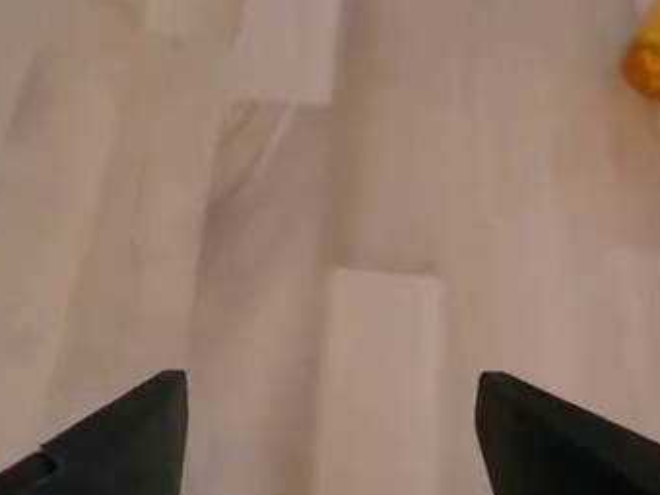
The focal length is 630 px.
[request] Does the camera see pixel <395, 88> from a shorter distance than pixel <474, 305>? True or false?
[reply] False.
[request] Compared with pixel <373, 428>, is pixel <129, 412> farther from the camera? True or false?
[reply] False.
[request] For this image, determine the depth of pixel <243, 303>. Don't use digits.
[reply] Twenty-three centimetres.
[request] Pixel <175, 132> — depth? Don't use digits.
[reply] Twenty-seven centimetres.
[request] From this vantage point, how far off is pixel <494, 422>? Don't use digits.
[reply] Ten centimetres.
[request] Tell me how far it is between pixel <494, 422> and pixel <474, 305>. Don't use digits.
[reply] Fourteen centimetres.
